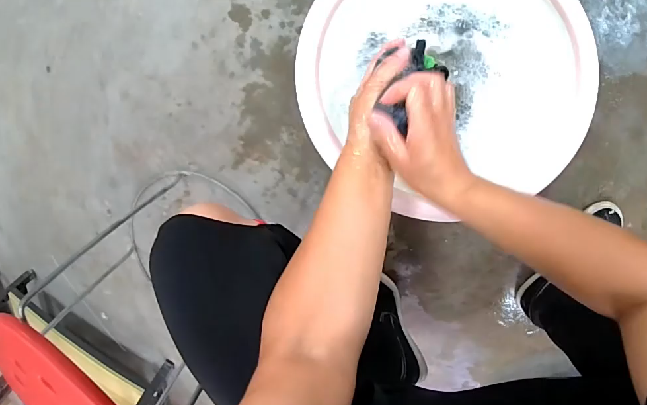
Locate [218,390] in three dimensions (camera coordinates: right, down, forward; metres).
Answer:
(-0.125, 0.204, 0.408)

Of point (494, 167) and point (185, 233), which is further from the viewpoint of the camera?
point (494, 167)

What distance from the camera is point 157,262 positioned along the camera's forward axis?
0.40 metres

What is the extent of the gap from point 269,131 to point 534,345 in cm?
63.9

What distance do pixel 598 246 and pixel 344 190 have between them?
9.43 inches

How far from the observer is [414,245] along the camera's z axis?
2.172ft

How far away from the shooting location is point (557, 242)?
0.30 metres

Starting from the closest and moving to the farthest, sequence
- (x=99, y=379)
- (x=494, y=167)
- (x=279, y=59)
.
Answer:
1. (x=494, y=167)
2. (x=279, y=59)
3. (x=99, y=379)

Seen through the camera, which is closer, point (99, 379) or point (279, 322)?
point (279, 322)

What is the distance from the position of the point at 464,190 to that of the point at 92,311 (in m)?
1.06

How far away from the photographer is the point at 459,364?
0.75m

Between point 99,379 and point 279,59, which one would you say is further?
point 99,379

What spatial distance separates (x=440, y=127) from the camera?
13.92 inches

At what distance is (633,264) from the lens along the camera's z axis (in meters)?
0.26

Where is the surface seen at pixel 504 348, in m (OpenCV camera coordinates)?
(0.344, 0.294, 0.707)

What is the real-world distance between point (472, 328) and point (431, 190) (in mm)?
457

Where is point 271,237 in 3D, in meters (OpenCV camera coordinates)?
(-0.055, 0.036, 0.417)

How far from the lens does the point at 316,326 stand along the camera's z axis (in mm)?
337

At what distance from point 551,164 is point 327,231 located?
281mm

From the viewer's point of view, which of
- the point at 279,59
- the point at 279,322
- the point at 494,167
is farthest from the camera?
the point at 279,59

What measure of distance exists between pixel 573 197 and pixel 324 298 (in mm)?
449

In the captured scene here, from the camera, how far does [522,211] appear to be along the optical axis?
0.33 metres

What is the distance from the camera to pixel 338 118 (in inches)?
19.99
